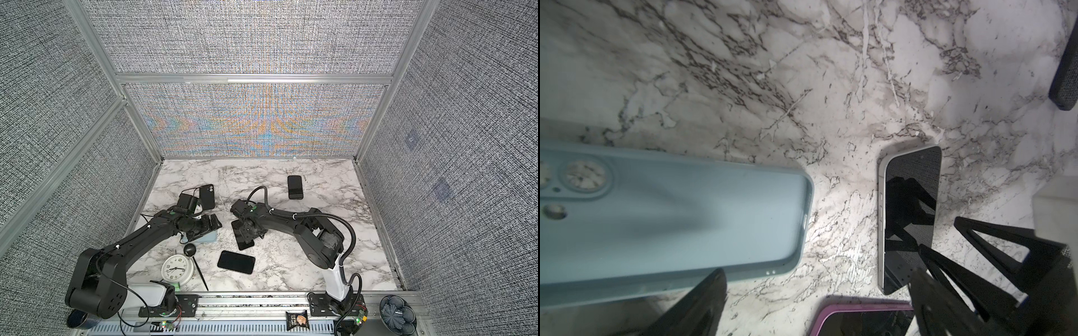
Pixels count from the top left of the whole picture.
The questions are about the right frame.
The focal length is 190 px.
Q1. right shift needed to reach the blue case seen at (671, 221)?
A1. No.

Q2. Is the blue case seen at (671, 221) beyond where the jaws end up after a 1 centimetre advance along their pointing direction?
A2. Yes.

